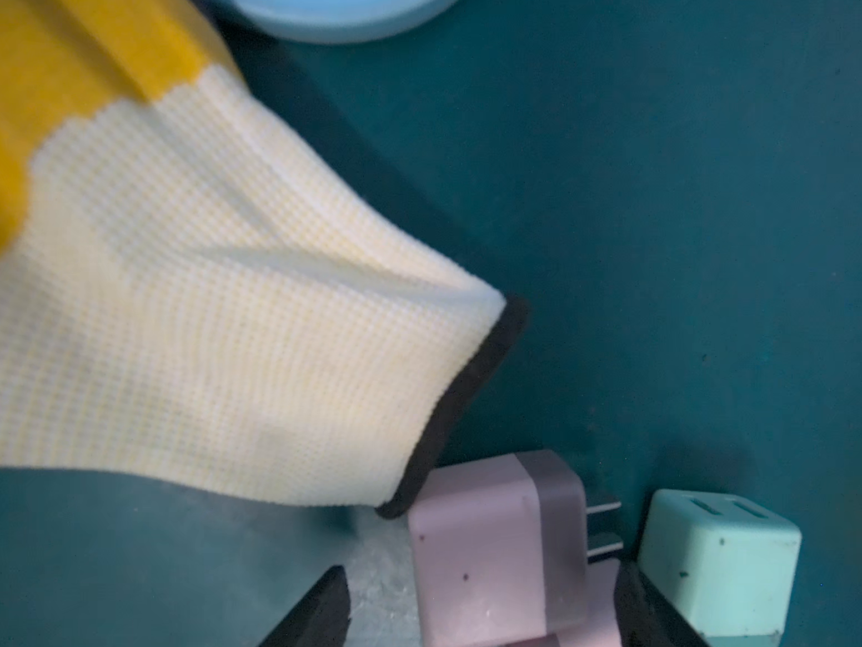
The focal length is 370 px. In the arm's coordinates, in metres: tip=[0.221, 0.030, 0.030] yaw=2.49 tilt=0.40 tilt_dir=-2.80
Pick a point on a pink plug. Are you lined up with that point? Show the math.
Pink plug: pixel (486, 551)
Spot straight below the gripper: (483, 558)
Error right in the picture ~ 0.000 m
Error up in the picture ~ 0.005 m
Picture right, in the arm's axes = (cos(yaw), sin(yaw)) = (cos(2.49), sin(2.49)) = (-0.795, 0.606)
Picture up, in the arm's axes = (-sin(yaw), cos(yaw)) = (-0.606, -0.795)
Move = error right * picture right + error up * picture up = 0.000 * (-0.795, 0.606) + 0.005 * (-0.606, -0.795) = (-0.003, -0.004) m
Goal = tip + move = (0.221, 0.030) + (-0.003, -0.004) = (0.218, 0.026) m
Length of the move = sqrt((-0.003)**2 + (-0.004)**2) = 0.005 m
Lined up (within 0.02 m)? 0.005 < 0.02, so yes
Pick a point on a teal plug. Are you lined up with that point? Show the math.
Teal plug: pixel (722, 562)
Spot straight below the gripper: (483, 558)
Error right in the picture ~ 0.071 m
Error up in the picture ~ -0.011 m
Picture right, in the arm's axes = (cos(yaw), sin(yaw)) = (cos(2.49), sin(2.49)) = (-0.795, 0.606)
Picture up, in the arm's axes = (-sin(yaw), cos(yaw)) = (-0.606, -0.795)
Move = error right * picture right + error up * picture up = 0.071 * (-0.795, 0.606) + (-0.011) * (-0.606, -0.795) = (-0.050, 0.052) m
Goal = tip + move = (0.221, 0.030) + (-0.050, 0.052) = (0.171, 0.082) m
Length of the move = sqrt((-0.050)**2 + 0.052**2) = 0.072 m
Lined up (within 0.02 m)? 0.072 >= 0.02, so no
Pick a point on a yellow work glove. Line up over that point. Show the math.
Yellow work glove: pixel (186, 313)
Spot straight below the gripper: (483, 558)
Error right in the picture ~ -0.055 m
Error up in the picture ~ 0.060 m
Picture right, in the arm's axes = (cos(yaw), sin(yaw)) = (cos(2.49), sin(2.49)) = (-0.795, 0.606)
Picture up, in the arm's axes = (-sin(yaw), cos(yaw)) = (-0.606, -0.795)
Move = error right * picture right + error up * picture up = -0.055 * (-0.795, 0.606) + 0.060 * (-0.606, -0.795) = (0.007, -0.081) m
Goal = tip + move = (0.221, 0.030) + (0.007, -0.081) = (0.228, -0.051) m
Length of the move = sqrt(0.007**2 + (-0.081)**2) = 0.081 m
Lined up already (within 0.02 m)? 0.081 >= 0.02, so no
